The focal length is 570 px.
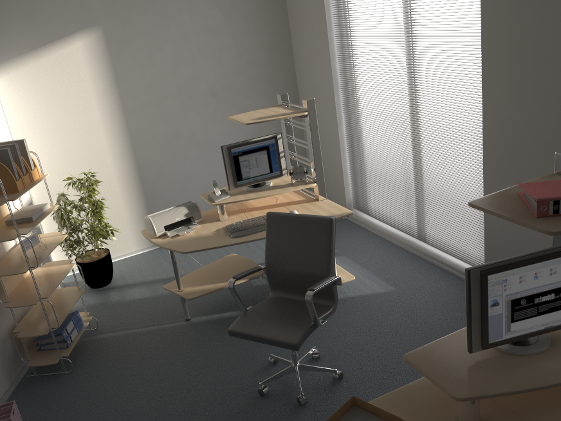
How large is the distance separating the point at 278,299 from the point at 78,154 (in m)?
2.91

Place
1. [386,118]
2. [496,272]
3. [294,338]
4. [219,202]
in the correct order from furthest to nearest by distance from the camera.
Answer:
1. [386,118]
2. [219,202]
3. [294,338]
4. [496,272]

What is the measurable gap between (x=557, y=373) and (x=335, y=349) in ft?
6.47

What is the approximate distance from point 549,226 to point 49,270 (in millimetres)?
3688

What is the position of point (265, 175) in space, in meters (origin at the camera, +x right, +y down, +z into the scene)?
(-0.13, -0.29, 4.71)

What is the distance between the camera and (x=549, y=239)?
12.3 feet

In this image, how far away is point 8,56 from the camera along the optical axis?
16.7 ft

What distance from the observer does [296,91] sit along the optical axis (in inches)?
253

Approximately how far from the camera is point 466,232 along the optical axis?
15.0 ft

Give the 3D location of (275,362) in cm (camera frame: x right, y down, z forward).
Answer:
(-4, 104, 392)

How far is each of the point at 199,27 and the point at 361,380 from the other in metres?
3.85

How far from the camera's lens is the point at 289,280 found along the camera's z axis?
12.1 ft

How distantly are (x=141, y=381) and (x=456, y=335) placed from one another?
2383 millimetres

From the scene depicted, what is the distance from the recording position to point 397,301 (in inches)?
176

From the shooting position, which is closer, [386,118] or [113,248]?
[386,118]

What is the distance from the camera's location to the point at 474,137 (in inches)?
166

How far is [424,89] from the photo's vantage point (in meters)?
4.55

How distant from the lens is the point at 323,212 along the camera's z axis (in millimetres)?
4453

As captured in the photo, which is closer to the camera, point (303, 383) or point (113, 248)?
point (303, 383)

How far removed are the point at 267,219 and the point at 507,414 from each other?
6.33 feet

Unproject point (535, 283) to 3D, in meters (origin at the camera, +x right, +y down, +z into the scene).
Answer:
(0.98, 0.28, 2.23)

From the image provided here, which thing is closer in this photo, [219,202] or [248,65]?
[219,202]

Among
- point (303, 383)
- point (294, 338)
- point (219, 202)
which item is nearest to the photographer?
point (294, 338)
